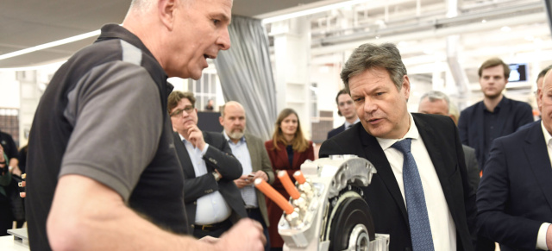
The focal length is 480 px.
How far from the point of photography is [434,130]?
5.86 ft

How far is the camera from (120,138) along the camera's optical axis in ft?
2.31

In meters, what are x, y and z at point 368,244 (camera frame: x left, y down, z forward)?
(-0.19, 0.24, 0.97)

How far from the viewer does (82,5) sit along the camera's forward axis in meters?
4.93

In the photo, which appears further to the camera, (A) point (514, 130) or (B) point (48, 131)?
(A) point (514, 130)

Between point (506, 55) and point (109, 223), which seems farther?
point (506, 55)

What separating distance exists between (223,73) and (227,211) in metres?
3.07

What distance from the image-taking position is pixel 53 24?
5402mm

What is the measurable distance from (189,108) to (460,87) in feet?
33.4

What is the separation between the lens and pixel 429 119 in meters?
1.84

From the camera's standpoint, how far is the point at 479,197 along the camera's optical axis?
6.33ft

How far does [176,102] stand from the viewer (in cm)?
319

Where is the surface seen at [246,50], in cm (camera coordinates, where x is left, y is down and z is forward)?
(37, -94, 606)

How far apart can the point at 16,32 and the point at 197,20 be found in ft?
17.1

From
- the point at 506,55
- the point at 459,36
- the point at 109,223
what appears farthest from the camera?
the point at 506,55

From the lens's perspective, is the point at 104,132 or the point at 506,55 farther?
the point at 506,55

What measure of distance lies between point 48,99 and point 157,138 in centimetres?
22

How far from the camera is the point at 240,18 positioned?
598 centimetres

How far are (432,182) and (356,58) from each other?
502 mm

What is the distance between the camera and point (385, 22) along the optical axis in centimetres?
1040

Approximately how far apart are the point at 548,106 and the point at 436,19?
7.45m

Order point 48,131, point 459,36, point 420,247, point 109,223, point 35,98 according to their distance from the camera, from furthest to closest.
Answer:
1. point 459,36
2. point 35,98
3. point 420,247
4. point 48,131
5. point 109,223

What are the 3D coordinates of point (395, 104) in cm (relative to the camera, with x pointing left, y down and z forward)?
(-41, -7, 164)
